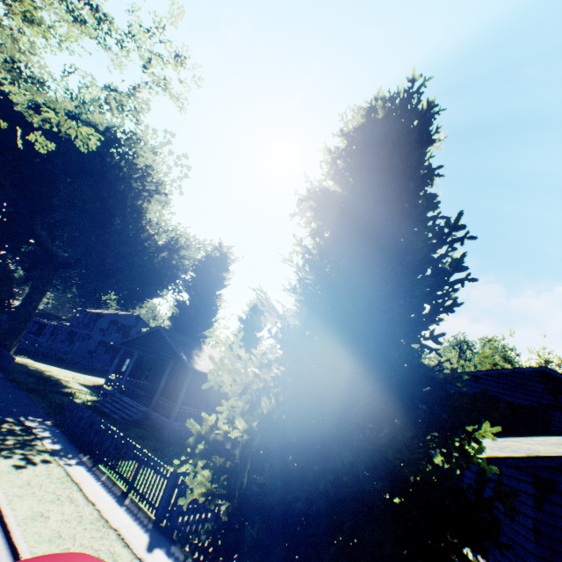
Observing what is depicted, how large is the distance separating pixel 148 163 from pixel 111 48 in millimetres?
26413

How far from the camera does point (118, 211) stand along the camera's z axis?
26906 mm

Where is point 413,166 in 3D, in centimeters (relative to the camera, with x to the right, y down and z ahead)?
(367, -318, 780)

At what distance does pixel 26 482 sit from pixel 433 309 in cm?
1237

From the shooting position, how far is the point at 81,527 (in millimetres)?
6871

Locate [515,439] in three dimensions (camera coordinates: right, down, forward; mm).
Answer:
(9561, 6451, 11438)

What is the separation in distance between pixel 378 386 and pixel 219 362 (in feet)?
12.6

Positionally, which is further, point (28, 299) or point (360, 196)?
point (28, 299)

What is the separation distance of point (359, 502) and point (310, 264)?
205 inches

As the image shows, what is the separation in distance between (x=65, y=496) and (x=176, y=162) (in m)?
33.5

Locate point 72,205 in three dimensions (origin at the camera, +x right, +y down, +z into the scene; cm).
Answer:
(-1976, -720, 2662)

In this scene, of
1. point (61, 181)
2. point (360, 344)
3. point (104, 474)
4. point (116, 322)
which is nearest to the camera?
point (360, 344)

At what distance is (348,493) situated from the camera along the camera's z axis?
5289 millimetres

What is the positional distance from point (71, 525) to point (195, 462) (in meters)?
4.31

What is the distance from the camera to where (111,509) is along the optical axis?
8.02 m

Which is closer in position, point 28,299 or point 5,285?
point 5,285

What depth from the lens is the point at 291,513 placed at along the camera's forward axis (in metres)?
5.38

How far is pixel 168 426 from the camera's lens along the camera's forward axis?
1759 centimetres

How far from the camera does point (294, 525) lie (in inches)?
202

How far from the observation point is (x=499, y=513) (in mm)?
8008

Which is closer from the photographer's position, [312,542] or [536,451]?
[312,542]

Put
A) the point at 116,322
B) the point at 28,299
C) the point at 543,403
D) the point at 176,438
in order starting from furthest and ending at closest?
1. the point at 116,322
2. the point at 28,299
3. the point at 176,438
4. the point at 543,403

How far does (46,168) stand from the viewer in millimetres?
26109
